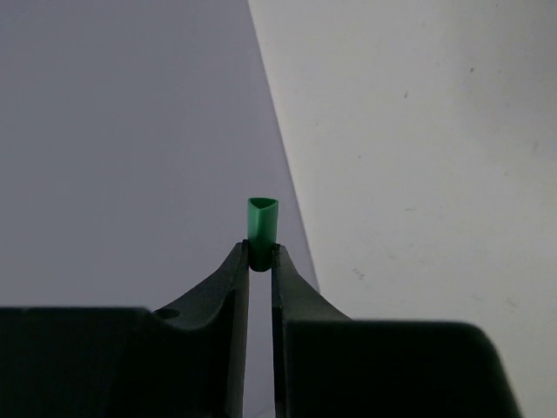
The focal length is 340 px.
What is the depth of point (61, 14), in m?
0.510
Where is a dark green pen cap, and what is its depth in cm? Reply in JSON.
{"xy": [262, 208], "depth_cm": 13.1}
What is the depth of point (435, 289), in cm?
38.4
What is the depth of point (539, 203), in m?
0.254
